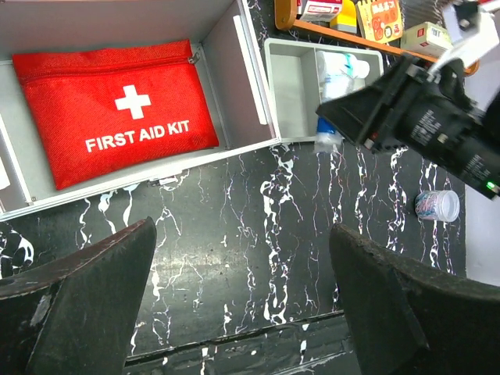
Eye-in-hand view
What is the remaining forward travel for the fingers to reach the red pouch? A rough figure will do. 187 millimetres
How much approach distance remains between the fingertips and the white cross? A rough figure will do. 202 millimetres
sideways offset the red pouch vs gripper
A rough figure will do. 138 millimetres left
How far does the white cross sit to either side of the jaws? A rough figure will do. 120 millimetres left
